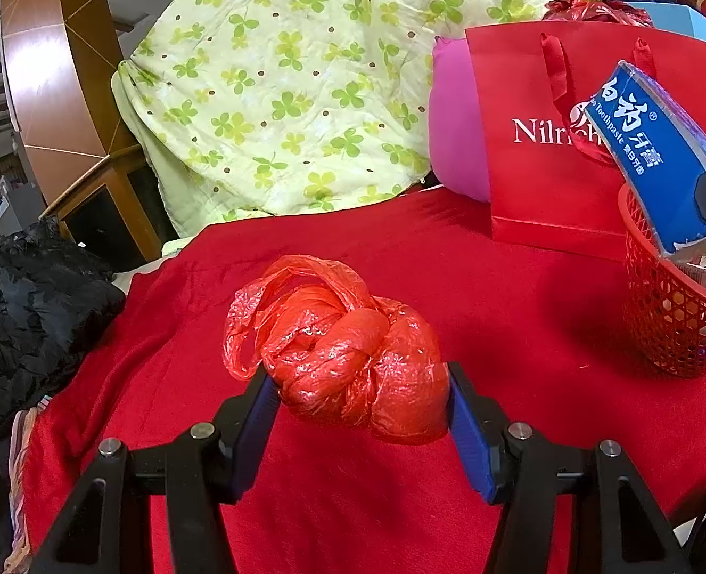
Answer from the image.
The spot at (x=397, y=481) — depth? Give it in meters.
About 0.249 m.
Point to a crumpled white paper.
Not in view.
What's the z-distance of the spot at (x=171, y=373) from the camera? Give it in meters.
About 0.480 m.
Check whether the camera can see a pale green quilt.
Yep.
